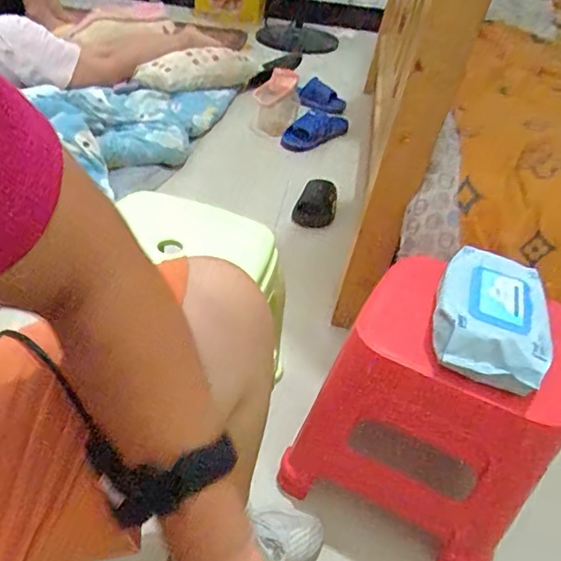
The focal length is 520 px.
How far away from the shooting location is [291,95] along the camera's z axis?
189.5cm

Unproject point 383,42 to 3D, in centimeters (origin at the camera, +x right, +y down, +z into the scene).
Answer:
(30.5, -74.1, 184.5)

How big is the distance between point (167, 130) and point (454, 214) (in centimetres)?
98.0

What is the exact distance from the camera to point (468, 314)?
61.2 centimetres

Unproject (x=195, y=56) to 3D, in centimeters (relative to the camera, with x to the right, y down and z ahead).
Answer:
(-33.8, -83.1, 206.2)

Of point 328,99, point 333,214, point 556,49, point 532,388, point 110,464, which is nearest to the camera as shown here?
point 110,464

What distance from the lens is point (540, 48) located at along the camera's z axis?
6.050 ft

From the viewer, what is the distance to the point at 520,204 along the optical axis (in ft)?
3.18

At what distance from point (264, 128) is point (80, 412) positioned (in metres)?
1.75

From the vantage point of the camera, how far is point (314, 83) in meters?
2.41

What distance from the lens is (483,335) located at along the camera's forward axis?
582 millimetres

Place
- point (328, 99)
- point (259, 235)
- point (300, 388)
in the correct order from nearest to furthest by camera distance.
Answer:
point (259, 235)
point (300, 388)
point (328, 99)

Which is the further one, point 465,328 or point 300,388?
point 300,388

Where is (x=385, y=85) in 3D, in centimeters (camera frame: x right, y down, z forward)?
(32.8, -63.1, 191.1)

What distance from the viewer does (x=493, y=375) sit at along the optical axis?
0.58 m

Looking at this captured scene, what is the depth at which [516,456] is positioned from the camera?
60.5cm

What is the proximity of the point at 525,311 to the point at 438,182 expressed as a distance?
1.211 feet

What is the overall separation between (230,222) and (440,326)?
0.34 m

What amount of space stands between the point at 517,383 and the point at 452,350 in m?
0.07

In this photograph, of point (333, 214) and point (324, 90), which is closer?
point (333, 214)

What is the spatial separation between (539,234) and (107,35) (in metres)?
1.81

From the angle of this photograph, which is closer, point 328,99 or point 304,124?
point 304,124

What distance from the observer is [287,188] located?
5.725 feet
